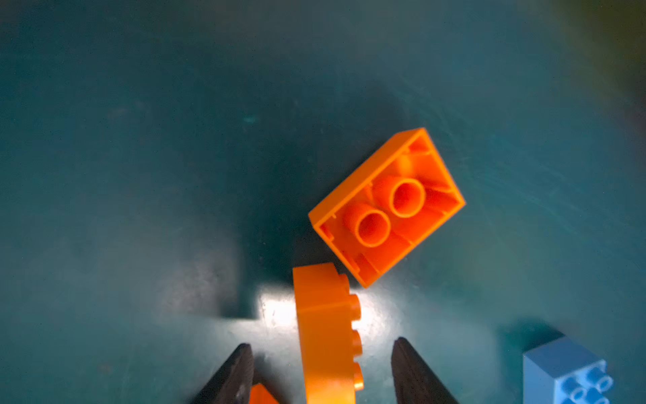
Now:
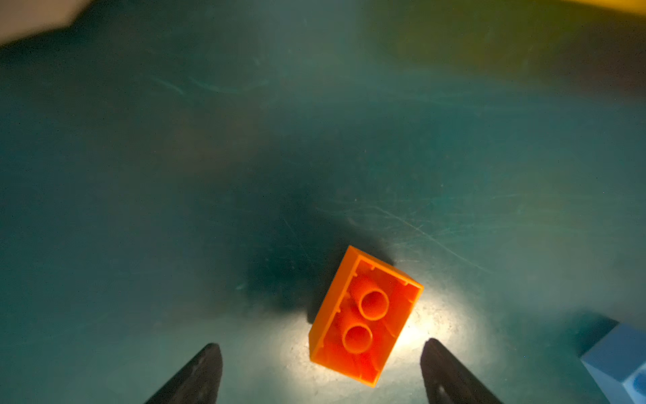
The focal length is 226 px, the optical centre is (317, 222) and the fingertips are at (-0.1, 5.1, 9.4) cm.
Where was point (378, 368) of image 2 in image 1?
[379, 269]
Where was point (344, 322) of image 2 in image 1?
[366, 204]
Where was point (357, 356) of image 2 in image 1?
[362, 249]
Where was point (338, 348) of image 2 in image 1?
[346, 231]
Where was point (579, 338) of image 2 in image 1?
[529, 336]
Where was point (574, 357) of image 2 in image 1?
[517, 351]
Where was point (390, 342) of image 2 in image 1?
[403, 247]
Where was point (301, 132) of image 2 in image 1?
out of view
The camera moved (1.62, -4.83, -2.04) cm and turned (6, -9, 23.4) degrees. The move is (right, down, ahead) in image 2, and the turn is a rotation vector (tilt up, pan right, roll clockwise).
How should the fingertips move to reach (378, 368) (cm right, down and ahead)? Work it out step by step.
Same point in image 1: (379, 269)
Lens distortion: small
With the camera's turn undone = (379, 269) rotated by (-6, 9, -23.4) degrees = (440, 259)
Parallax in y = 259 - 368 = -109 px
Pixels from centre = 259 - 222 = 37 px
Depth = (focal length * move down - pixels from centre * move ahead) / parallax = (226 * (-4.83) - 37 * (-2.04)) / (-109) = (-1091.58 - (-75.48)) / (-109) = -1016.1 / (-109) = 9.3 cm
Right of the camera ≈ 2.5 cm
Down from the camera ≈ 5.6 cm
From the fingertips = (right, down, depth) - fingertips = (2.5, 5.6, 9.3) - (-0.1, 5.1, 9.4) = (2.6, 0.5, -0.1) cm
Would the fingertips close on that exact spot? maybe
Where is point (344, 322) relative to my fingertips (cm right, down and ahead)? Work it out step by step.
Same point in image 1: (366, 204)
Lens distortion: small
With the camera's turn undone = (366, 204) rotated by (-6, 9, -23.4) degrees = (396, 201)
Parallax in y = 201 - 322 = -121 px
Pixels from centre = 201 - 222 = -21 px
Depth = (focal length * move down - pixels from centre * move ahead) / parallax = (226 * (-4.83) - (-21) * (-2.04)) / (-121) = (-1091.58 - 42.84) / (-121) = -1134.42 / (-121) = 9.4 cm
Right of the camera ≈ 1.1 cm
Down from the camera ≈ 3.8 cm
From the fingertips = (right, down, depth) - fingertips = (1.1, 3.8, 9.4) - (-0.1, 5.1, 9.4) = (1.2, -1.3, 0.0) cm
Would the fingertips close on that exact spot? maybe
